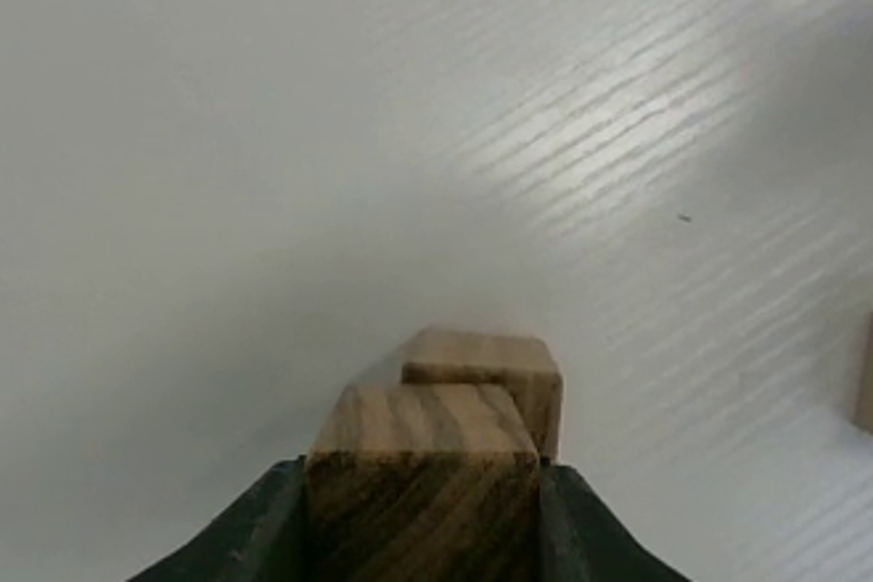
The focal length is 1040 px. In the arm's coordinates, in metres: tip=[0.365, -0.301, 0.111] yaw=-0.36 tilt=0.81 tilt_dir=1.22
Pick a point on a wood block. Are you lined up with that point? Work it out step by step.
Wood block: at (424, 572)
Spot straight below the gripper: (426, 484)
Gap right in the image ≈ 0.000 m
Gap up in the image ≈ -0.009 m
Image right, in the arm's axes = (cos(yaw), sin(yaw)) = (cos(-0.36), sin(-0.36)) = (0.936, -0.352)
Image up, in the arm's axes = (-sin(yaw), cos(yaw)) = (0.352, 0.936)
Move = gap right × image right + gap up × image up = 0.000 × (0.936, -0.352) + (-0.009) × (0.352, 0.936) = (-0.003, -0.008) m
Goal = tip + move = (0.365, -0.301) + (-0.003, -0.008) = (0.362, -0.309) m
Distance to move = √((-0.003)² + (-0.008)²) = 0.009 m
Lined up (within 0.02 m)? 0.009 < 0.02, so yes
